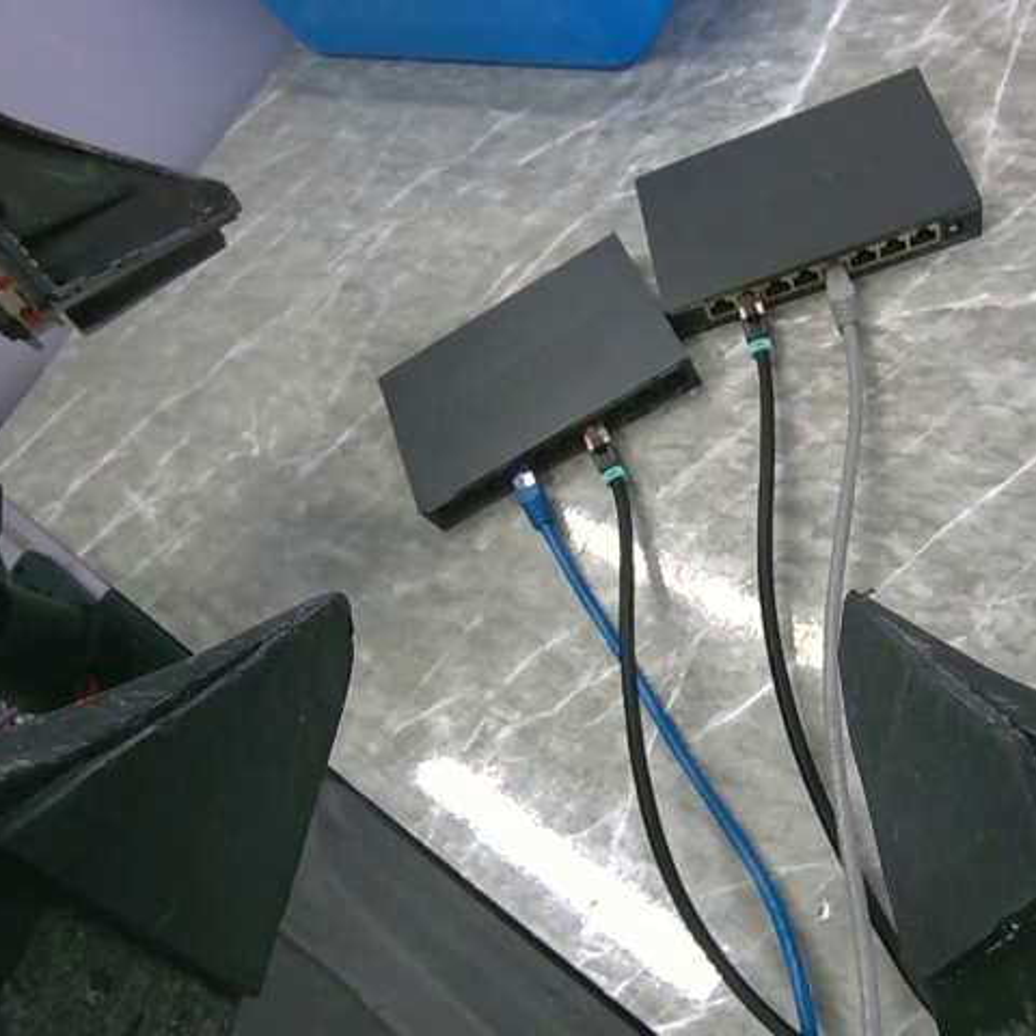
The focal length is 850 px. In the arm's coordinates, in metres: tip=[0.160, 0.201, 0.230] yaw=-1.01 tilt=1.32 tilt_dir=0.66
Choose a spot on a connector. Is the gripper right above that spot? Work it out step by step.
Connector: pixel (529, 491)
Where the gripper would land: (814, 775)
Error right in the picture ~ -0.127 m
Error up in the picture ~ 0.141 m
Picture right, in the arm's axes = (cos(yaw), sin(yaw)) = (cos(-1.01), sin(-1.01)) = (0.532, -0.847)
Picture up, in the arm's axes = (-sin(yaw), cos(yaw)) = (0.847, 0.532)
Move = error right * picture right + error up * picture up = -0.127 * (0.532, -0.847) + 0.141 * (0.847, 0.532) = (0.052, 0.183) m
Goal = tip + move = (0.160, 0.201) + (0.052, 0.183) = (0.212, 0.384) m
Distance to move = sqrt(0.052**2 + 0.183**2) = 0.190 m
Lined up (within 0.02 m)? 0.190 >= 0.02, so no
